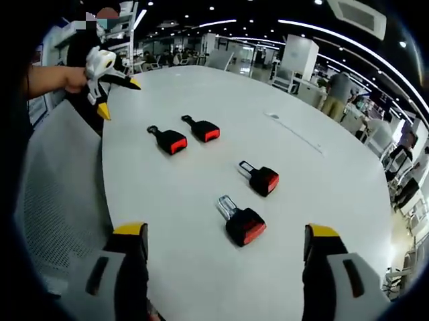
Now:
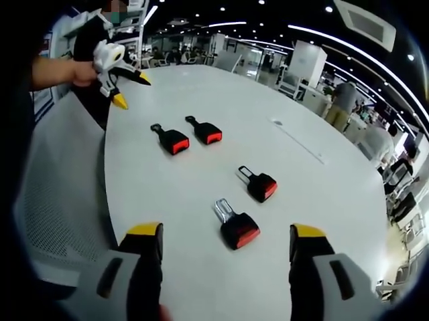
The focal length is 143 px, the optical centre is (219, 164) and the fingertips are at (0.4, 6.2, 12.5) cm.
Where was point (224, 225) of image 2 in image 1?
[229, 222]
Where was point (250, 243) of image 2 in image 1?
[257, 239]
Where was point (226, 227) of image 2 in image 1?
[231, 224]
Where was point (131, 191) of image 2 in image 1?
[131, 195]
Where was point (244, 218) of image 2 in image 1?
[249, 213]
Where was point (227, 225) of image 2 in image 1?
[232, 222]
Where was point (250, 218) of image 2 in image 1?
[255, 213]
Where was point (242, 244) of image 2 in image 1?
[249, 240]
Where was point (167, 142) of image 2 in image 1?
[164, 142]
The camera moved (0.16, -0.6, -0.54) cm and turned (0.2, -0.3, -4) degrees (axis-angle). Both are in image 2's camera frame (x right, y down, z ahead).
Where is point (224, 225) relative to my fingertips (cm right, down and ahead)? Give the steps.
Match in image 1: (229, 222)
Lens distortion: small
Corrected for the turn = (229, 222) rotated by (-0.2, 0.3, 4) degrees = (226, 223)
Shift in x = 226 - 224 = 2 px, too small to triangulate
Depth ≈ 20.4 cm
Right of the camera ≈ 0.8 cm
Down from the camera ≈ 9.3 cm
From the fingertips = (right, down, depth) - fingertips = (0.8, 9.3, 20.4) - (0.4, 6.2, 12.5) = (0.4, 3.1, 7.9) cm
Would the fingertips close on that exact spot? no
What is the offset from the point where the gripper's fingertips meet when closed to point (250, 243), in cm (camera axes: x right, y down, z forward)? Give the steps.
Match in image 1: (257, 239)
Lens distortion: too large to triangulate
Depth ≈ 20.2 cm
Right of the camera ≈ 5.0 cm
Down from the camera ≈ 13.0 cm
From the fingertips = (right, down, depth) - fingertips = (5.0, 13.0, 20.2) - (0.4, 6.2, 12.5) = (4.6, 6.8, 7.7) cm
Would the fingertips close on that exact spot? no
